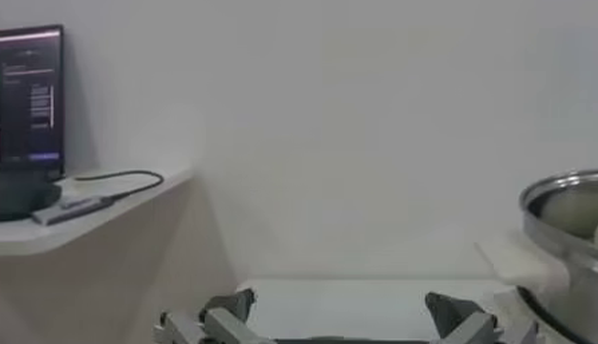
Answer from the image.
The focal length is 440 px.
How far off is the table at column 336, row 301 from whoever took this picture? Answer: 26 inches
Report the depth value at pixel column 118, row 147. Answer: 31 inches
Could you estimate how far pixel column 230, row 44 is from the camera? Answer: 28 inches
